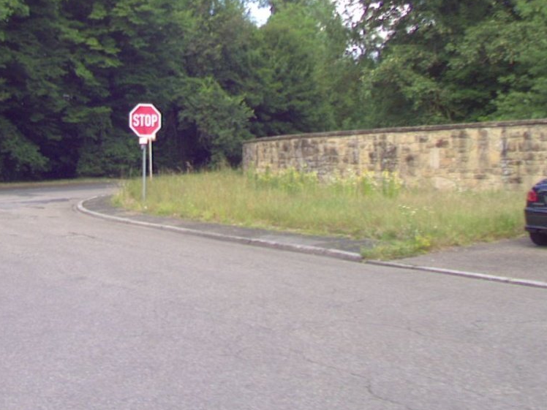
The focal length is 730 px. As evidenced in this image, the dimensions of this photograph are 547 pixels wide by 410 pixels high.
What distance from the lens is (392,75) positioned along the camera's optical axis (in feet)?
126

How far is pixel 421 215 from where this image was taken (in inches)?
547

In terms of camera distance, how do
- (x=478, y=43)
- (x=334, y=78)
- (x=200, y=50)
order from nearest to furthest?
(x=478, y=43) → (x=334, y=78) → (x=200, y=50)

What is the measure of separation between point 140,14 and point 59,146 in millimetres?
9981

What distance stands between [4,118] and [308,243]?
103ft

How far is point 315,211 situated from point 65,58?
2563 cm

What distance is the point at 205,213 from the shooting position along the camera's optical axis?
17203 millimetres

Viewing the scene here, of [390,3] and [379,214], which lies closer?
[379,214]

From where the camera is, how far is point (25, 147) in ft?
123

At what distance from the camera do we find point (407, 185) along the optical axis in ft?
77.5

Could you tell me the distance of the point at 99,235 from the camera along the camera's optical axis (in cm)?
1413

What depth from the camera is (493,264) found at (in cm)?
1111

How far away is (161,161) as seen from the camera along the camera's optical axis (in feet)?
193

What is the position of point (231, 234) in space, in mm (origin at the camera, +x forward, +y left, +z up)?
(14360, 839, -569)

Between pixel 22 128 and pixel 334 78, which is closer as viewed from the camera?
pixel 22 128

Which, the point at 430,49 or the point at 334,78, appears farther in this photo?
the point at 334,78

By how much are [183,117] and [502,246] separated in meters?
44.3

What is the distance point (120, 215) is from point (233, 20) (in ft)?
134

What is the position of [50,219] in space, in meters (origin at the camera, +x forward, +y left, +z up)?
(18.09, 5.67, -0.41)

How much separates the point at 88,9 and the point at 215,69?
20.1 metres

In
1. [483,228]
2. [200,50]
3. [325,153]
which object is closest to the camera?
[483,228]

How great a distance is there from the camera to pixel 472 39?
3621 cm

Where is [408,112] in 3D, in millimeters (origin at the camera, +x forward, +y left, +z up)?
(39254, -6570, 4618)
